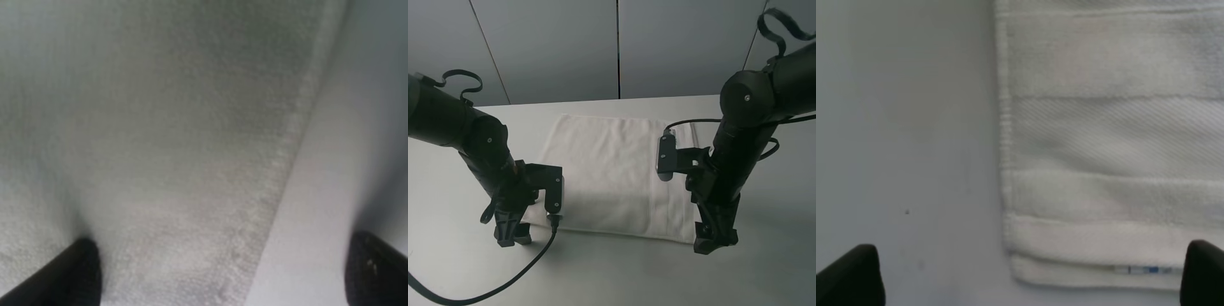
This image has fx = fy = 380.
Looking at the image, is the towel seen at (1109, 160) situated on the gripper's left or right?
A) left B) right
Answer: B
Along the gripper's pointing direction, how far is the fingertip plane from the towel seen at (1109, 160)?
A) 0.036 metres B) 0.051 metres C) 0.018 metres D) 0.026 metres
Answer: A
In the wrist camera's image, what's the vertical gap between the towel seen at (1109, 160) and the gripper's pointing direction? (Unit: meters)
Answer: 0.016 metres up
